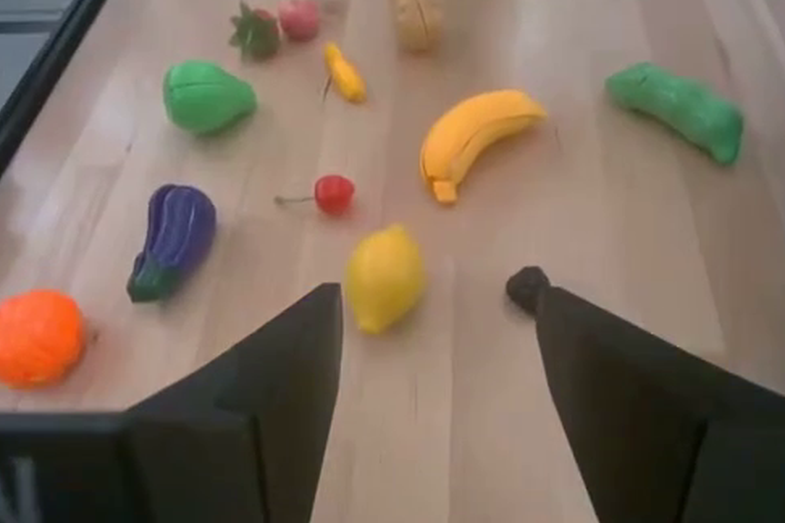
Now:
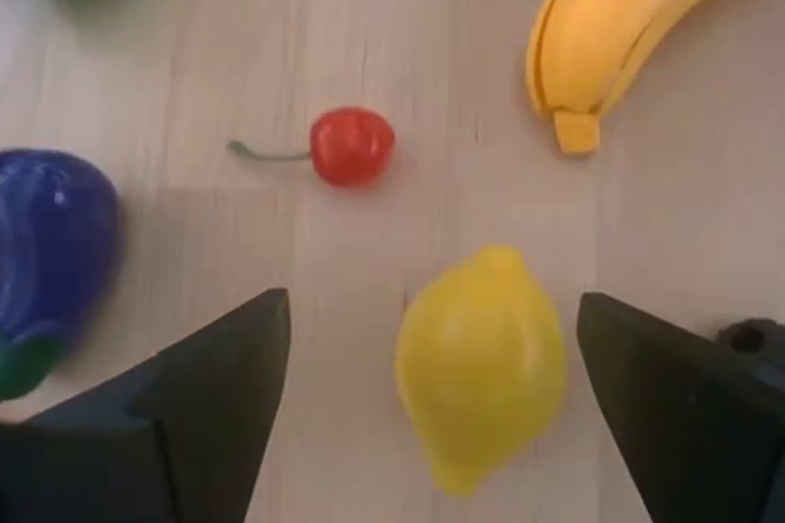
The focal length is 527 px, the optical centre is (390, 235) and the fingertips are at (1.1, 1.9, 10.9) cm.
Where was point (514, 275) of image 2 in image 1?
[401, 235]
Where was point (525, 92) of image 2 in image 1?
[422, 177]
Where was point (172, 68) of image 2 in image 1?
[248, 167]
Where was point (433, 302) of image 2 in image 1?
[362, 247]
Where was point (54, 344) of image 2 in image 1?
[175, 277]
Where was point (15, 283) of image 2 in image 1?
[165, 240]
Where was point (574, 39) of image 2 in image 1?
[435, 144]
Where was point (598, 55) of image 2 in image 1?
[446, 152]
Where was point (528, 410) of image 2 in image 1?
[402, 288]
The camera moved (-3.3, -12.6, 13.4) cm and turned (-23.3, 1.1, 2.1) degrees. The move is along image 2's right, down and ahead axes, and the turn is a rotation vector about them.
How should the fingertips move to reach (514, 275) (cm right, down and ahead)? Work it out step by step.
Same point in image 1: (401, 235)
Lens distortion: small
Without the rotation = (401, 235) rotated by (23.3, -1.1, -2.1) degrees = (387, 8)
Parallax in y = 8 - 275 = -267 px
Pixels from centre = 8 - 235 = -227 px
Depth = (focal length * move down - pixels from centre * move ahead) / parallax = (527 * (-12.6) - (-227) * 13.4) / (-267) = (-6640.2 - (-3041.8)) / (-267) = -3598.4 / (-267) = 13.5 cm
Right of the camera = (x - centre x) * depth / focal length = (514 - 390) * 13.5 / 527 = 3.2 cm
Down from the camera = (y - centre y) * depth / focal length = (275 - 235) * 13.5 / 527 = 1.0 cm
From the fingertips = (right, down, depth) - fingertips = (3.2, 1.0, 13.5) - (1.1, 1.9, 10.9) = (2.1, -0.9, 2.6) cm
Between the fingers? no
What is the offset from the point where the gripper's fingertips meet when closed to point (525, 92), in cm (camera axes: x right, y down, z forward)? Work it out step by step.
Same point in image 1: (422, 177)
Lens distortion: small
Without the rotation = (422, 177) rotated by (23.3, -1.1, -2.1) degrees = (409, -65)
Parallax in y = -65 - 92 = -157 px
Pixels from centre = -65 - 235 = -300 px
Depth = (focal length * move down - pixels from centre * move ahead) / parallax = (527 * (-12.6) - (-300) * 13.4) / (-157) = (-6640.2 - (-4020)) / (-157) = -2620.2 / (-157) = 16.7 cm
Right of the camera = (x - centre x) * depth / focal length = (525 - 390) * 16.7 / 527 = 4.3 cm
Down from the camera = (y - centre y) * depth / focal length = (92 - 235) * 16.7 / 527 = -4.5 cm
From the fingertips = (right, down, depth) - fingertips = (4.3, -4.5, 16.7) - (1.1, 1.9, 10.9) = (3.2, -6.4, 5.8) cm
Between the fingers? no
